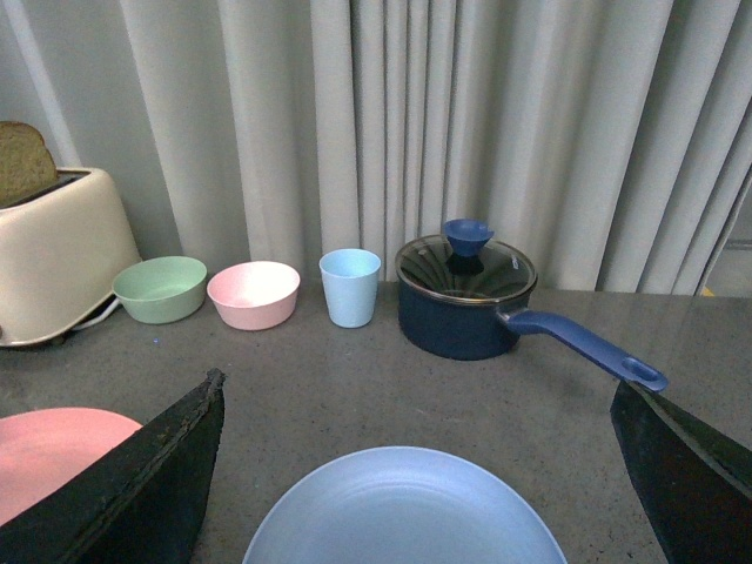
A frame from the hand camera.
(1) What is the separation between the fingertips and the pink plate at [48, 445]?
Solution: 17.4 in.
